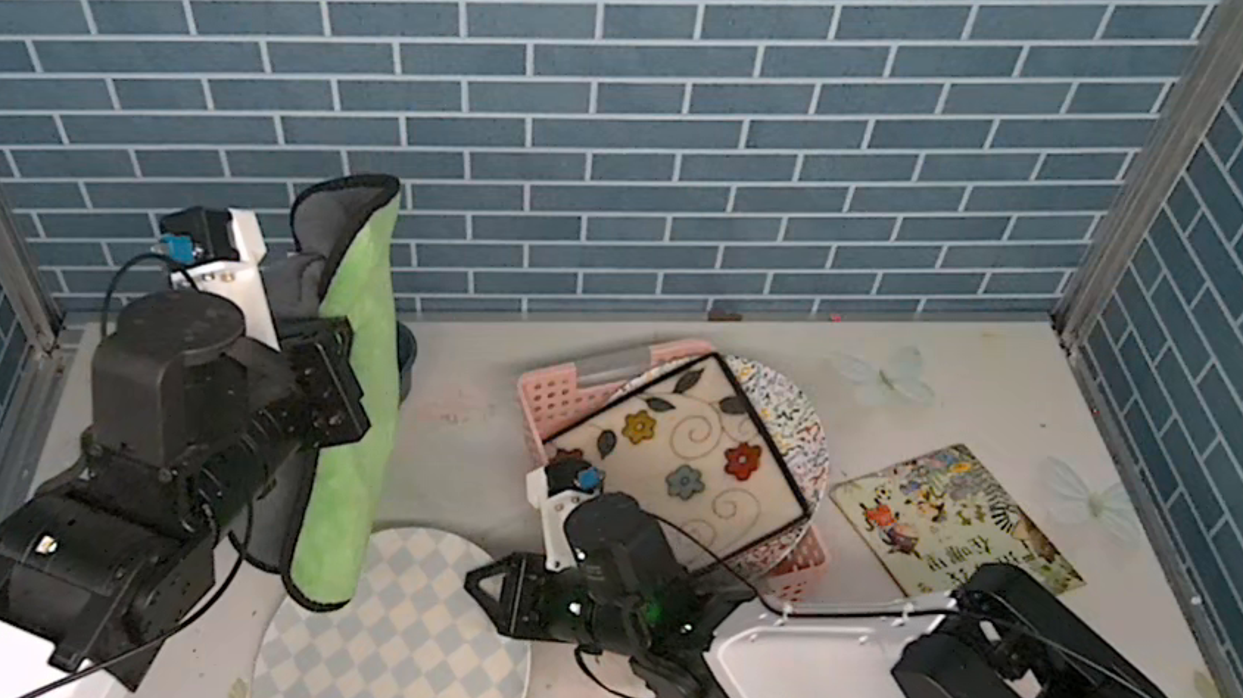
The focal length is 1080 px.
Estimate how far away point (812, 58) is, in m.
1.017
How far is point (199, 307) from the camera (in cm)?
49.9
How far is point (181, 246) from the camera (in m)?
0.564
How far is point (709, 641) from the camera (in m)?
0.707
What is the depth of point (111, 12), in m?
0.981
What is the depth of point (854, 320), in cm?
127.8
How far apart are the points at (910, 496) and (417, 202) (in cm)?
59.0
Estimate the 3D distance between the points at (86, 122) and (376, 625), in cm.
56.8
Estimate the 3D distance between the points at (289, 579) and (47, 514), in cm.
22.5
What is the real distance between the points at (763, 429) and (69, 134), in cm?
74.1
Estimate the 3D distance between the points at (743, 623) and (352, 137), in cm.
64.4
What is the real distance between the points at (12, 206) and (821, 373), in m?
0.885
